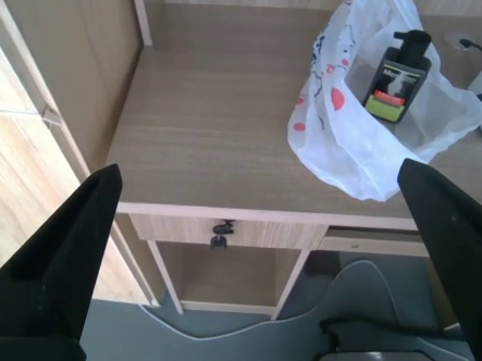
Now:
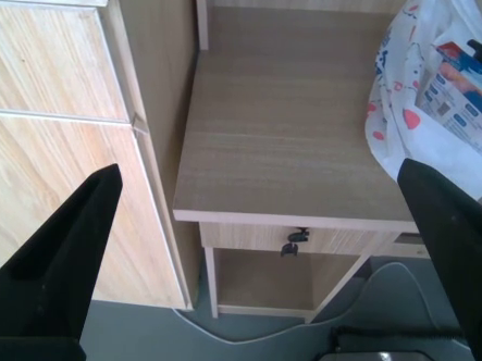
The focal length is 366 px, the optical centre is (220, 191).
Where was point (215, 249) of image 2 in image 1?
[159, 243]
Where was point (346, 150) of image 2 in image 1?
[275, 143]
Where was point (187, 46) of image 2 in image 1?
[125, 41]
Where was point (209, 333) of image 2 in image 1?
[176, 329]
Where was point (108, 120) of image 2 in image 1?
[18, 111]
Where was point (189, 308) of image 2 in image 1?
[155, 304]
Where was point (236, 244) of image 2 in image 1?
[171, 236]
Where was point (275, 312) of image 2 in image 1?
[239, 308]
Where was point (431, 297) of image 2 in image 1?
[398, 295]
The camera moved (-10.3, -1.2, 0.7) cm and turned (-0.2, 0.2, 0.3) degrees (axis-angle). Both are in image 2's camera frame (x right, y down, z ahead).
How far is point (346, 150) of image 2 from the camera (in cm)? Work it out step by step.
In image 1: (275, 143)
Lens distortion: small
With the camera's turn undone = (275, 143) rotated by (0.2, -0.2, -0.3) degrees = (273, 141)
Disparity in x = 273 - 346 = -73 px
Pixels from centre = 273 - 220 = 53 px
Depth = (focal length * move right - pixels from centre * move ahead) / disparity = (366 * (-10.3) - 53 * 0.7) / (-73) = (-3769.8 - 37.1) / (-73) = -3806.9 / (-73) = 52.1 cm
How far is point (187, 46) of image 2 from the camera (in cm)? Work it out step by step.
In image 1: (125, 41)
Lens distortion: small
With the camera's turn undone = (125, 41) rotated by (0.2, -0.2, -0.3) degrees = (123, 40)
Disparity in x = 123 - 187 = -64 px
Pixels from centre = 123 - 220 = -97 px
Depth = (focal length * move right - pixels from centre * move ahead) / disparity = (366 * (-10.3) - (-97) * 0.7) / (-64) = (-3769.8 - (-67.9)) / (-64) = -3701.9 / (-64) = 57.8 cm
